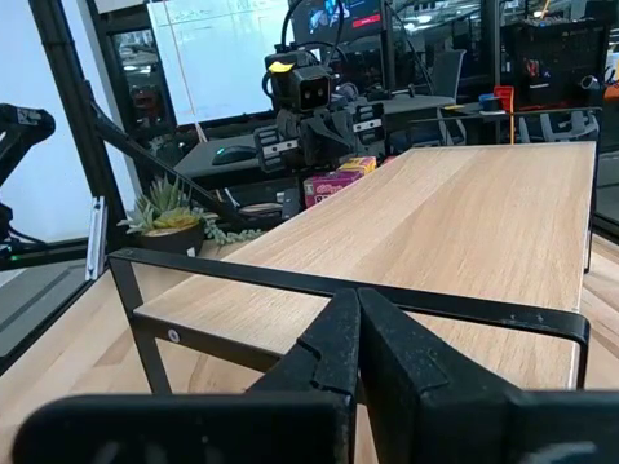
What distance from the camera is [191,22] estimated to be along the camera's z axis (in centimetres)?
333.2

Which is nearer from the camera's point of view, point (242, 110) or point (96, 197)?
point (96, 197)

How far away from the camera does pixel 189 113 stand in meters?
3.58

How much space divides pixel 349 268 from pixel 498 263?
0.08 meters

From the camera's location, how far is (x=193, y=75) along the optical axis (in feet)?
11.40

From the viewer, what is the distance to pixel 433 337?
2.97 inches

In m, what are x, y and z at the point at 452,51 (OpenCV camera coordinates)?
(1.147, -1.443, 3.307)

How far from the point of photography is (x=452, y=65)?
3223 mm

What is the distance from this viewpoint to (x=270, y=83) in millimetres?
599

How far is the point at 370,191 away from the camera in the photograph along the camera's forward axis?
37.4 centimetres

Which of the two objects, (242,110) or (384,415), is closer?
(384,415)

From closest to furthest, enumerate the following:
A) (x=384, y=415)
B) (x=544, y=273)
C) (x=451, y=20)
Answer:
(x=384, y=415)
(x=544, y=273)
(x=451, y=20)

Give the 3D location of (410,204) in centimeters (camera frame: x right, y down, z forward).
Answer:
(7.9, -2.1, 32.7)

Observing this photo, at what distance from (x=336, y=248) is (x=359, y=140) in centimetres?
35.2

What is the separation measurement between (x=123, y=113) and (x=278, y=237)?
155.70 inches

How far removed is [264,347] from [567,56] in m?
2.69

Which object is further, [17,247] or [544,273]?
[17,247]

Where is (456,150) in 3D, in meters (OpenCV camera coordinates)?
(0.168, -0.092, 0.472)

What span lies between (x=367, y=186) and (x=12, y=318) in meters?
0.55

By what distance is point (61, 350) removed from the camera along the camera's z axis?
0.48m

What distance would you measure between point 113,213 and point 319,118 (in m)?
0.44

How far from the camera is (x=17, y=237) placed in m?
0.83

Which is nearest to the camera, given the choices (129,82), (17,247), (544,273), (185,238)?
(544,273)
